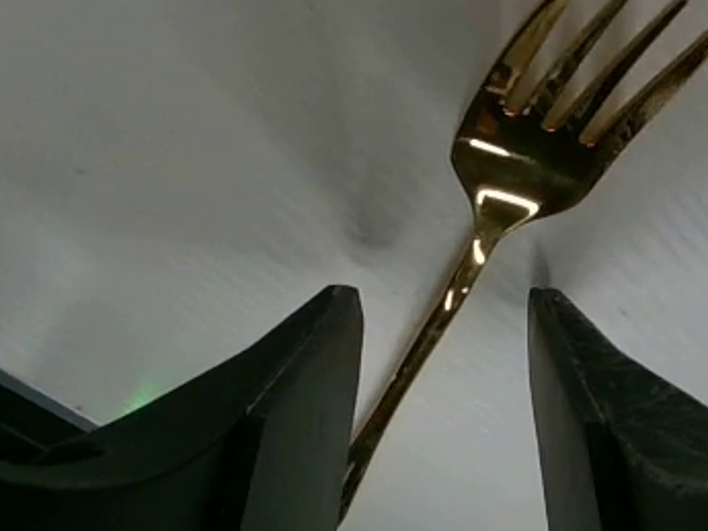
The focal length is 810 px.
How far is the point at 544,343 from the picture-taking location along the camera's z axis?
4.51 inches

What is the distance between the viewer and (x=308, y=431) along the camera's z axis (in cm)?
10.8

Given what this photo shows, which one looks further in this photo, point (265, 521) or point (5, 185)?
point (5, 185)

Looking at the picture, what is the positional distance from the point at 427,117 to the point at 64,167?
0.08 m

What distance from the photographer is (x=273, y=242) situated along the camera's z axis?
161 millimetres

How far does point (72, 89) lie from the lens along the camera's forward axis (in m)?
0.15

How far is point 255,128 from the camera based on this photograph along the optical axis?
0.457ft

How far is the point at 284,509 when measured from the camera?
96mm

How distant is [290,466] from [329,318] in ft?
0.10

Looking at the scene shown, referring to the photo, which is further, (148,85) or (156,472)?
(148,85)

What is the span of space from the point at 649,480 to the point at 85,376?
0.640 ft

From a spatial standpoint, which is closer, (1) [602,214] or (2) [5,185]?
(1) [602,214]

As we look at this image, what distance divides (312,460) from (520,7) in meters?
0.07

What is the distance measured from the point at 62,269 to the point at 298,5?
0.10 metres

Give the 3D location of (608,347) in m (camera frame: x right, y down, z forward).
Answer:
(0.034, 0.011, 0.106)

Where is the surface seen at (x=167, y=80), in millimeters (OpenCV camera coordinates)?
(-31, -31, 137)

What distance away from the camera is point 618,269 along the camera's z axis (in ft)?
0.45

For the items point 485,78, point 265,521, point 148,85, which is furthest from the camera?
point 148,85

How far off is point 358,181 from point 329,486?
0.05m

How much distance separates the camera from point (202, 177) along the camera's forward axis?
0.502ft

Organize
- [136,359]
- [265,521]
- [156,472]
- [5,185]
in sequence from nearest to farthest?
[156,472]
[265,521]
[5,185]
[136,359]

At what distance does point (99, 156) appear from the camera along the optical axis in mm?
157

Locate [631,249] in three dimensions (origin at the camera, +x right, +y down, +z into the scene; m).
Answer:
(0.048, -0.003, 0.134)
